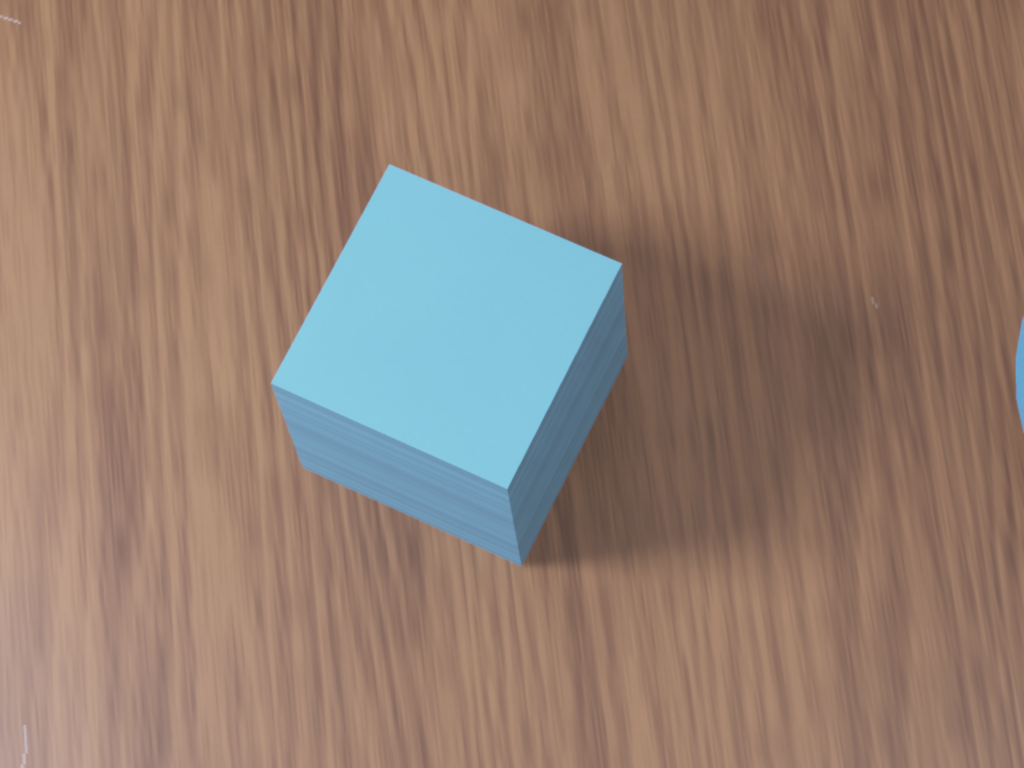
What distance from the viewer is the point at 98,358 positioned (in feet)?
2.110

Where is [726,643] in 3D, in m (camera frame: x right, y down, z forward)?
(0.043, 0.052, 0.614)

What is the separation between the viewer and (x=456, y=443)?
579 mm

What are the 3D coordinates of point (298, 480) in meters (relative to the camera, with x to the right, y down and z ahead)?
(-0.044, 0.020, 0.631)

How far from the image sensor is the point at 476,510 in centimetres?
60.0

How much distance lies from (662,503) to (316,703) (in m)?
0.081

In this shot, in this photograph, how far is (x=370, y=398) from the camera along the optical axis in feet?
1.913

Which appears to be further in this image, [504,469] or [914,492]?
[914,492]

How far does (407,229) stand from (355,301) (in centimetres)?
1.8

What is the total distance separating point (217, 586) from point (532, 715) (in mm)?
70

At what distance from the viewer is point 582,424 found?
621 millimetres

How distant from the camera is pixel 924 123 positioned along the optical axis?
2.136 feet

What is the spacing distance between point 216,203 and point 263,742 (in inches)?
4.64

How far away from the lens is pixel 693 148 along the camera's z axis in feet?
2.139

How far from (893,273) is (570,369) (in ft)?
0.293

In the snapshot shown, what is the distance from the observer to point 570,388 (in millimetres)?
593

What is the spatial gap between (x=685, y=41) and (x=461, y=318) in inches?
4.17

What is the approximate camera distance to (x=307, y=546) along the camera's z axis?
626 millimetres

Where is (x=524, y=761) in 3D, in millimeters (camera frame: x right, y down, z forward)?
(2, 75, 608)
